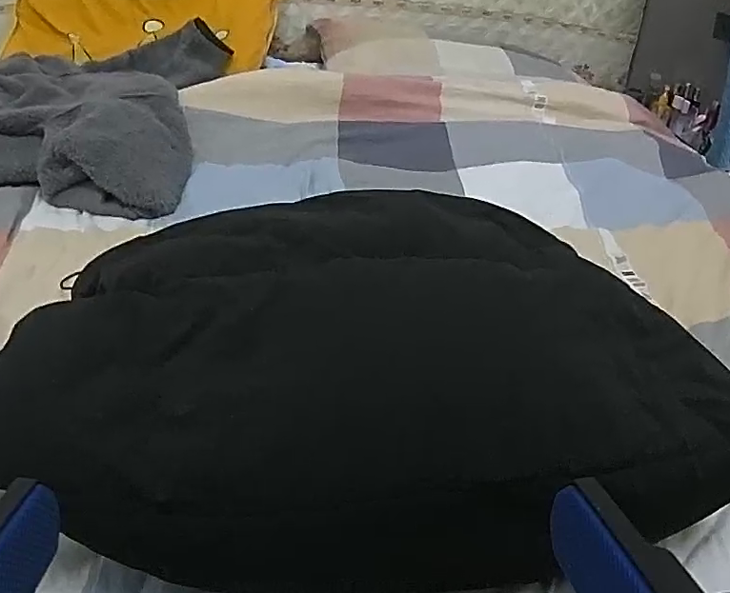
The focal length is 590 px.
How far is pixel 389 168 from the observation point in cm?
85.4

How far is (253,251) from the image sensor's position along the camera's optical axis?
390 millimetres

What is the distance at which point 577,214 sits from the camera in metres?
0.823

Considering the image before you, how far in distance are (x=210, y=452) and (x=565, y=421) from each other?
0.651 feet

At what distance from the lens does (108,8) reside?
1090 millimetres

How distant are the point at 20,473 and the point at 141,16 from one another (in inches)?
45.34

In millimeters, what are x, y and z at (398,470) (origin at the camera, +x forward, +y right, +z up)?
(289, 18, -88)

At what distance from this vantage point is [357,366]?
311 mm

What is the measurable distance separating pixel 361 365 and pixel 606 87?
152.7 cm

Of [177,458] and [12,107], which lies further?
[12,107]

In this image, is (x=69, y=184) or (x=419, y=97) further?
(x=419, y=97)

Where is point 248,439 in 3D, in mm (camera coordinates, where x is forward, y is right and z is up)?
(283, -58, -71)

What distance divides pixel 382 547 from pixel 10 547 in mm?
243

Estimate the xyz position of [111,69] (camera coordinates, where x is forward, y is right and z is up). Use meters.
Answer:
(1.000, -0.478, 0.447)

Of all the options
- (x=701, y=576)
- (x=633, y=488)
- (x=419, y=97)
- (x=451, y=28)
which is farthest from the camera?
(x=451, y=28)

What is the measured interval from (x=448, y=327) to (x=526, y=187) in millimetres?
581

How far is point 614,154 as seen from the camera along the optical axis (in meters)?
0.982

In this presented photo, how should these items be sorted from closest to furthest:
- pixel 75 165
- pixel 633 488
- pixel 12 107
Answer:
pixel 633 488, pixel 75 165, pixel 12 107

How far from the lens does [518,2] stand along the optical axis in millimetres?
1334

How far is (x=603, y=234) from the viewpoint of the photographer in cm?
80.0

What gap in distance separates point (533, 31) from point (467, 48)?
12.35 inches

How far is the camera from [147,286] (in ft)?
1.187

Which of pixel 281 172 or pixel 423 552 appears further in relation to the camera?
pixel 281 172
